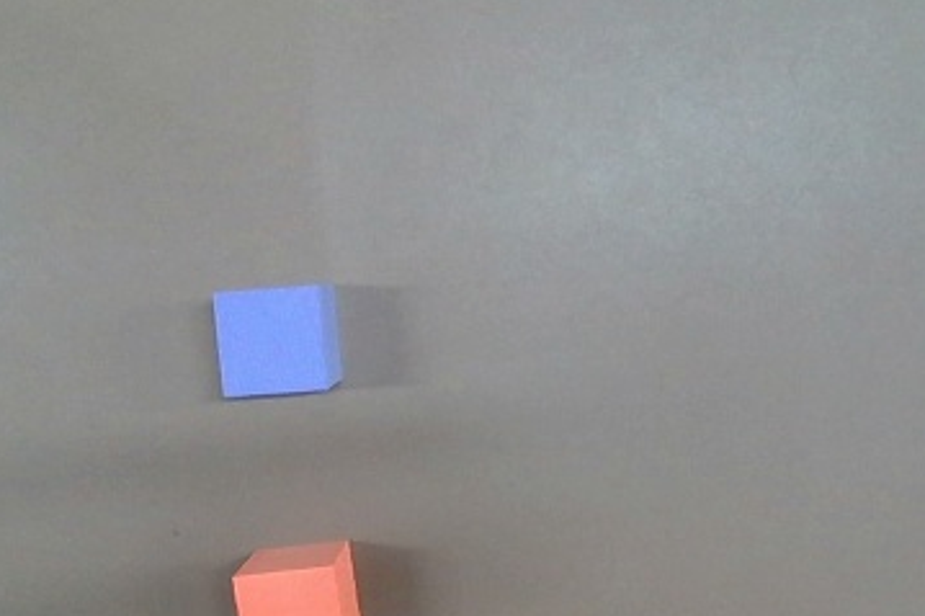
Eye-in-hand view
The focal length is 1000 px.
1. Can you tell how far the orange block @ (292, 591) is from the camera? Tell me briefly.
Its depth is about 0.588 meters.
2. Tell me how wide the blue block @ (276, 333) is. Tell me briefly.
Something like 0.068 meters.
